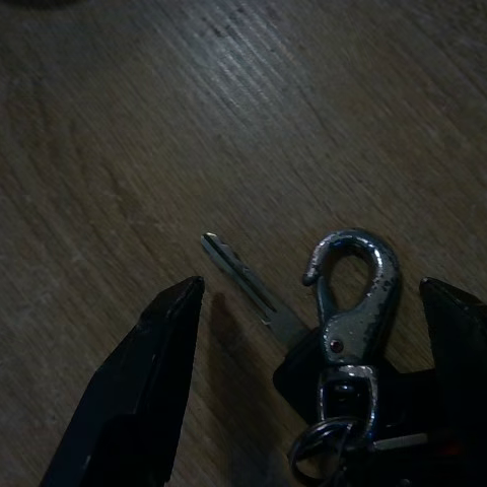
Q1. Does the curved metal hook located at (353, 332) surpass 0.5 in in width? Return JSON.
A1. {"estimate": true}

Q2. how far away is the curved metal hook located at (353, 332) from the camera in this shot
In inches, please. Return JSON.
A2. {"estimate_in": 4.5}

